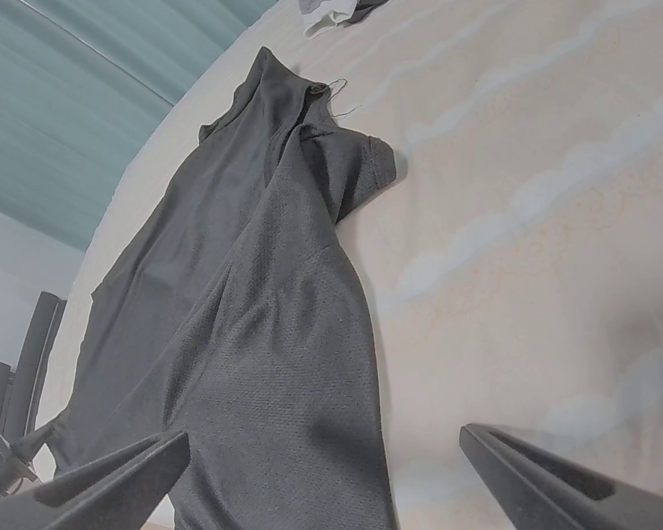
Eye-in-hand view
### Which of these two is further from the camera: pixel (x=52, y=246), pixel (x=462, y=102)?
Pixel (x=52, y=246)

### Which of these two is further from the camera: pixel (x=549, y=442), pixel (x=194, y=401)?
Pixel (x=194, y=401)

### Which of these two is further from the camera: pixel (x=351, y=116), pixel (x=291, y=81)?
Pixel (x=291, y=81)

### Tell me the distance from the viewpoint to pixel (x=293, y=503). I need it in millimeters.
Roughly 108 mm

